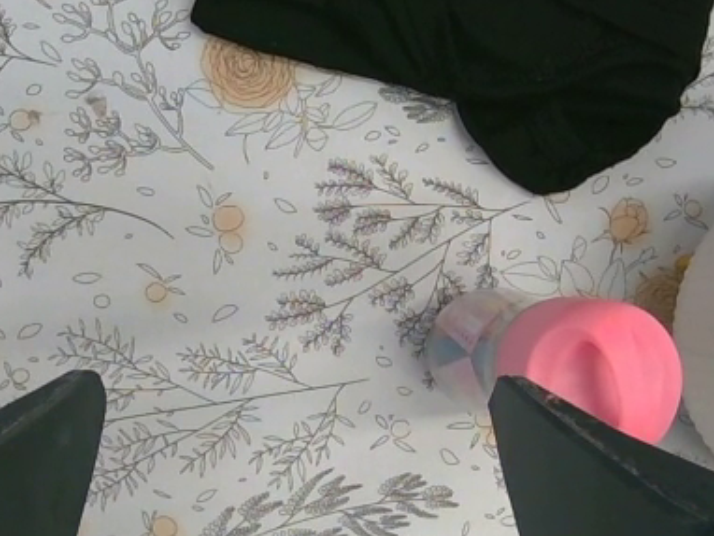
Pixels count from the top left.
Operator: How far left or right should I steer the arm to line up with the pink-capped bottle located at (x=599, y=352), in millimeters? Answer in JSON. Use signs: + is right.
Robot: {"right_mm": 75}
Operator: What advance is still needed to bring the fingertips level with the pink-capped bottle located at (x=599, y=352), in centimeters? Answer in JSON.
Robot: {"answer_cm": 2.5}
